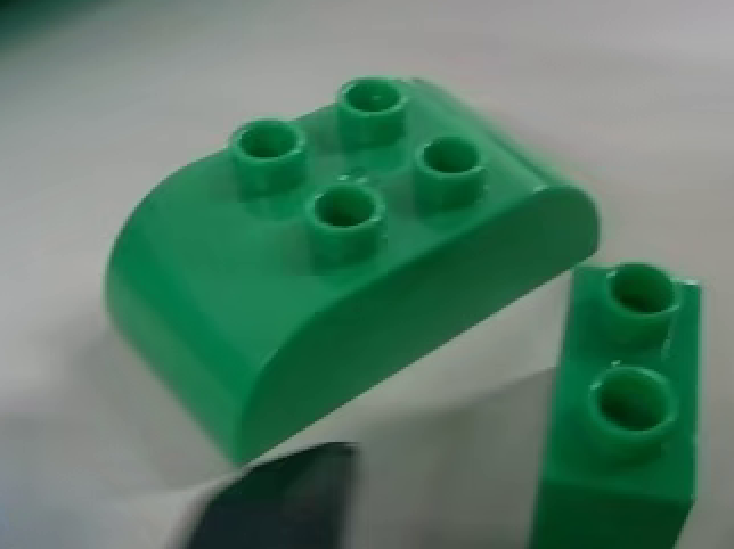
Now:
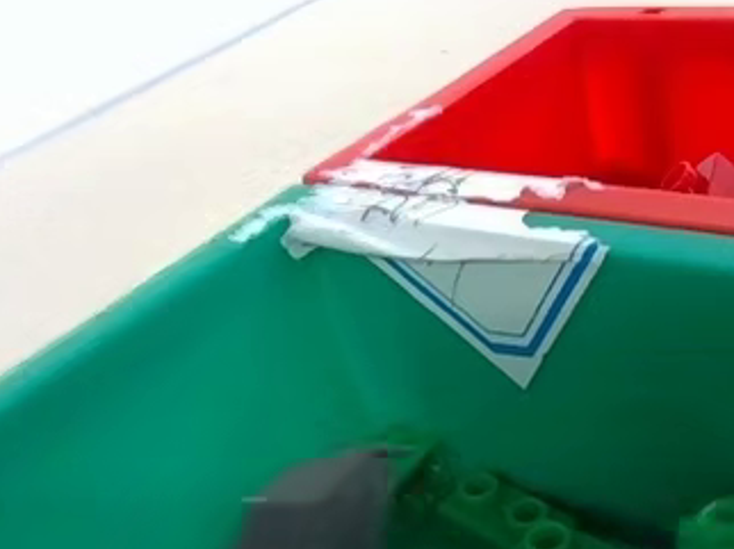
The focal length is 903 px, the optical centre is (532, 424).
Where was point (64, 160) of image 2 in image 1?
out of view
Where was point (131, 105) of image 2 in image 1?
out of view
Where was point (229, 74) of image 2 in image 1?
out of view
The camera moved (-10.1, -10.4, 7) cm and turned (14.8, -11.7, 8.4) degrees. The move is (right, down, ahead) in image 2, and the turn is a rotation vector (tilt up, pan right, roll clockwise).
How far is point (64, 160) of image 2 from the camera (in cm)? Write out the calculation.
Match in image 1: out of view, so can't triangulate
Depth ≈ 51.9 cm
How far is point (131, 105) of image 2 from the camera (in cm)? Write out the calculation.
Match in image 1: out of view, so can't triangulate
Depth ≈ 56.5 cm
